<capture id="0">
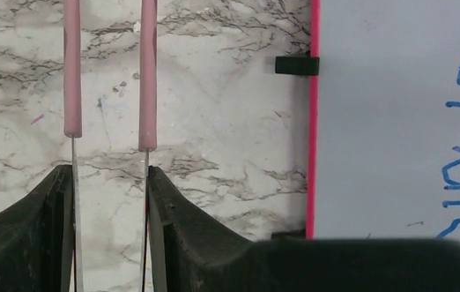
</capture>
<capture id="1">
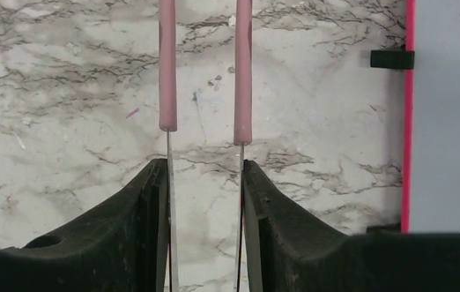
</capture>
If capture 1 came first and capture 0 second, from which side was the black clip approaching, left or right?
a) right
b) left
a

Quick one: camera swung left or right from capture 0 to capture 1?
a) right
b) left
b

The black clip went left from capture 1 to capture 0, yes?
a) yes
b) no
a

